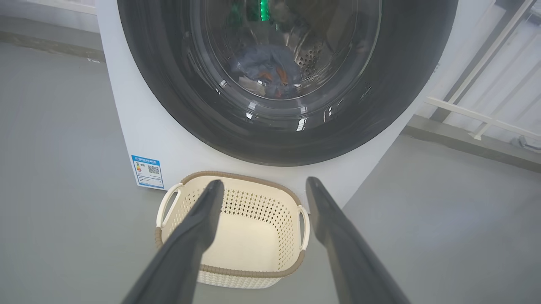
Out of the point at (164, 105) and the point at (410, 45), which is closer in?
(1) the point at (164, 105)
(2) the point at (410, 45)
2
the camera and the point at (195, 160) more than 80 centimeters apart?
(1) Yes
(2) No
2
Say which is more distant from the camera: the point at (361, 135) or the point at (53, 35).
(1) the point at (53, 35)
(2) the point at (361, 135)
1
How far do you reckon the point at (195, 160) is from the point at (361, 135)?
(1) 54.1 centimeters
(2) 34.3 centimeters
2
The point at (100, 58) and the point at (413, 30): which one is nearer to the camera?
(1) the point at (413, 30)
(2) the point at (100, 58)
1
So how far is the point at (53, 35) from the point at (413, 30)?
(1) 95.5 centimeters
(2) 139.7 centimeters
2
